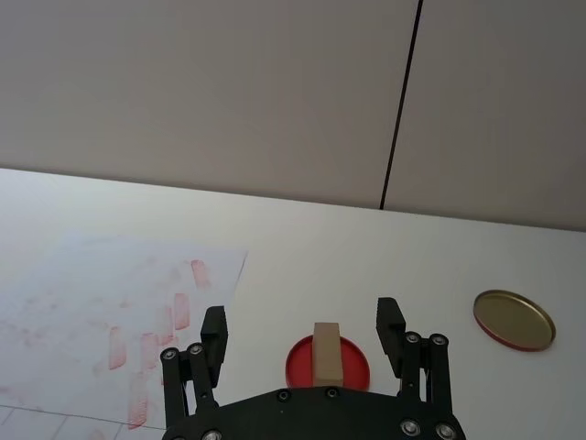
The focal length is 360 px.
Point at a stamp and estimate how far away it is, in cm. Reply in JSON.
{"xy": [327, 352], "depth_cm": 24.6}
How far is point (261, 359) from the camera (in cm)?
28.7
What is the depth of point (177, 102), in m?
0.43
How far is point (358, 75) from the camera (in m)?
0.38
